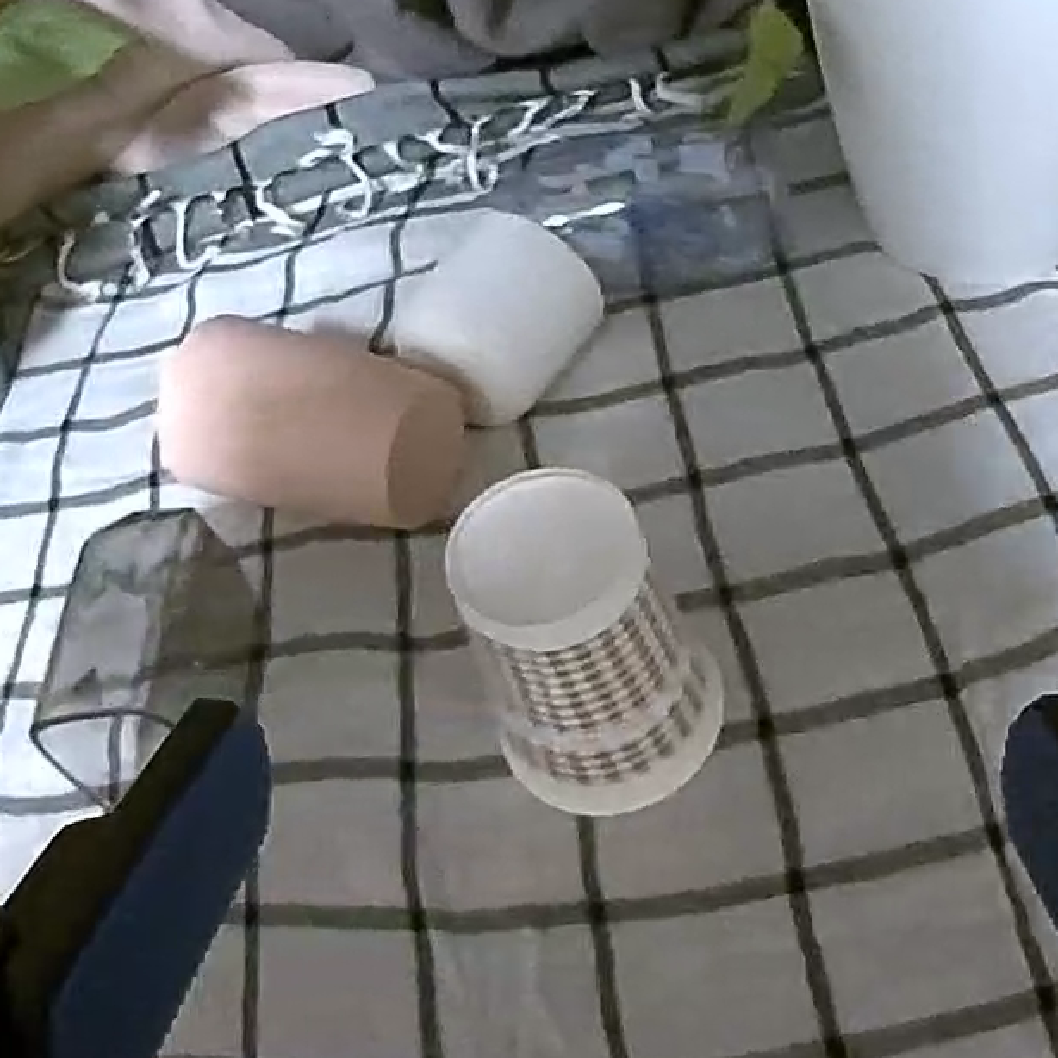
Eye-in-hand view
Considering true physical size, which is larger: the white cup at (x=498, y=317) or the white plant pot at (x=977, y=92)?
The white plant pot

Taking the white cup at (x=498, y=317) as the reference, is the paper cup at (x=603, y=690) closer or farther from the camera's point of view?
Closer

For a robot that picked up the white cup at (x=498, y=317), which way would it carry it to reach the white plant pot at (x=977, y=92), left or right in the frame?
Right

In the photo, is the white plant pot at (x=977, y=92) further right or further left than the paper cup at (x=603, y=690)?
Right

